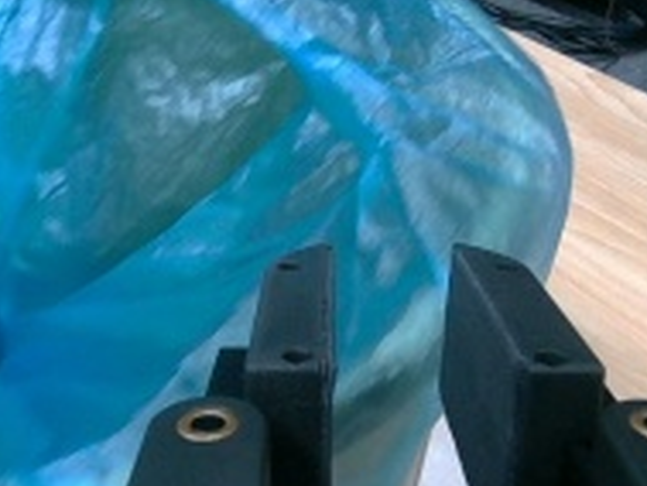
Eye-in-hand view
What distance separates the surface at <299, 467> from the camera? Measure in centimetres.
7.4 cm
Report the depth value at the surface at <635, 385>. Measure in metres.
0.344 m
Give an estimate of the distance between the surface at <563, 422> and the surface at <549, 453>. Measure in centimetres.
0.4 cm
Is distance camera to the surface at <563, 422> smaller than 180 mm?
yes
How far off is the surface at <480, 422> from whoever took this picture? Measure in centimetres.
8.5 cm
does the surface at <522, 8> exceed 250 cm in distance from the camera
no
